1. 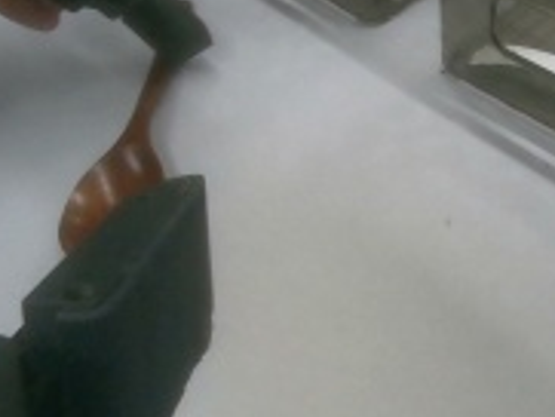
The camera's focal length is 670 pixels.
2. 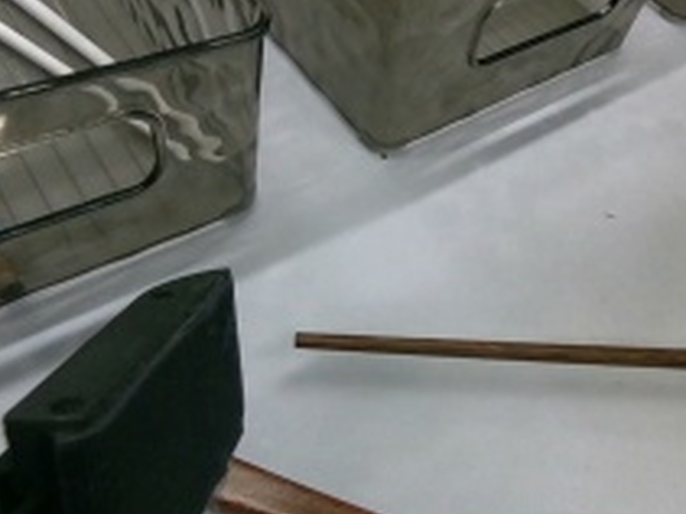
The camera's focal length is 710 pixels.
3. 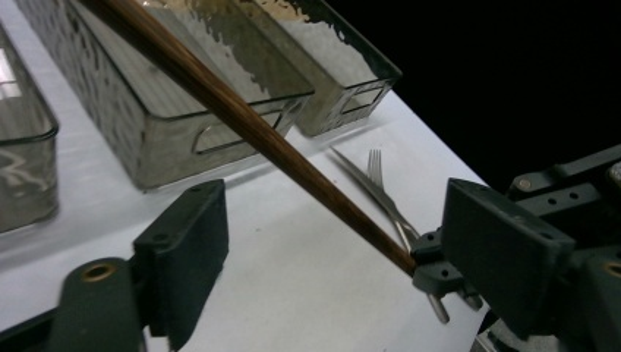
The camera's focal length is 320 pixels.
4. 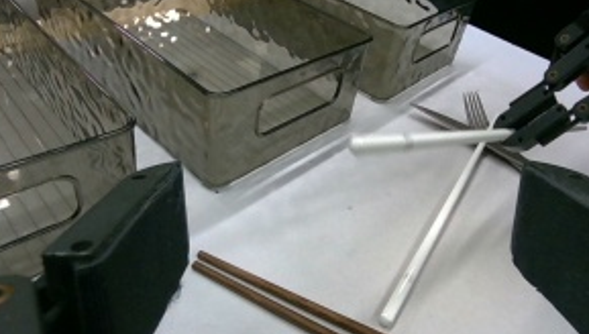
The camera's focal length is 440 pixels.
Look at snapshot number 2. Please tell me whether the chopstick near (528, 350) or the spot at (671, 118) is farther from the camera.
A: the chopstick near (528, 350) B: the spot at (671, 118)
B
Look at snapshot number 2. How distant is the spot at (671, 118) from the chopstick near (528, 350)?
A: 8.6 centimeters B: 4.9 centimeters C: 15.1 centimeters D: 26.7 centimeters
C
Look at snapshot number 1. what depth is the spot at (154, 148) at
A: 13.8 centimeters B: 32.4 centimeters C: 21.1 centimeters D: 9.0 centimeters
B
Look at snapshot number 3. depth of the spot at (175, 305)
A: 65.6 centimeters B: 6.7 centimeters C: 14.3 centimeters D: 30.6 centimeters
B
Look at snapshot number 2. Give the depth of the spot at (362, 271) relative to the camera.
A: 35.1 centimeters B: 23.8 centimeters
B
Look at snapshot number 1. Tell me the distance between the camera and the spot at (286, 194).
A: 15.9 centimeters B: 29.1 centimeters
B
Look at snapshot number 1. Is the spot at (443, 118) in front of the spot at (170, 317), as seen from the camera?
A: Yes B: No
B
